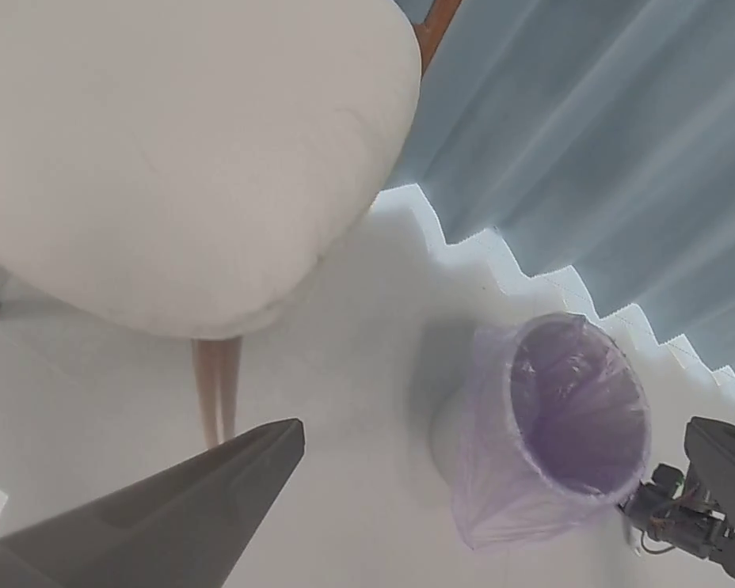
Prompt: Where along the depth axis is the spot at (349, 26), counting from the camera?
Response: 25.7 cm

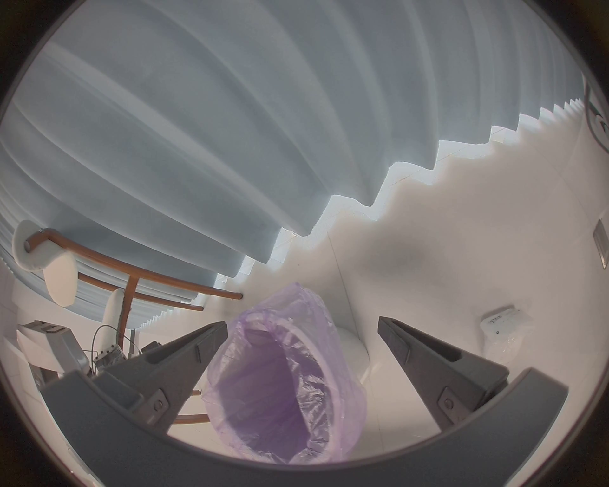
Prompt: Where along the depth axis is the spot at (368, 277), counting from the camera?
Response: 37.8 cm

